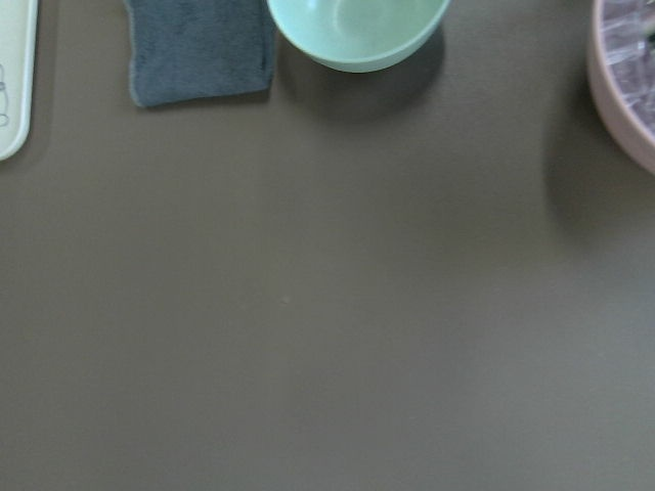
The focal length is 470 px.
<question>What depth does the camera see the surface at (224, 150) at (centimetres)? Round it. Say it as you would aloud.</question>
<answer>thirty-nine centimetres</answer>
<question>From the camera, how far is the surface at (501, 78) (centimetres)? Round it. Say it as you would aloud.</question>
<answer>thirty-five centimetres</answer>
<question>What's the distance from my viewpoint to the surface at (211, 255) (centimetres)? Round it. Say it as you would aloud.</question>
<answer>thirty-eight centimetres</answer>
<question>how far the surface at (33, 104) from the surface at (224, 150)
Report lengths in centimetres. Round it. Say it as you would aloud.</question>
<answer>twenty centimetres</answer>
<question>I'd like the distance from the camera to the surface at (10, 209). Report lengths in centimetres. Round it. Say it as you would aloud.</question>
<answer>forty-two centimetres</answer>
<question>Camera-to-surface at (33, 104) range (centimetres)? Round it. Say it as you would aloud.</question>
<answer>forty-three centimetres</answer>
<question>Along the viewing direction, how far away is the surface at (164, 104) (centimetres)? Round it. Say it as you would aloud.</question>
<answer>forty-one centimetres</answer>
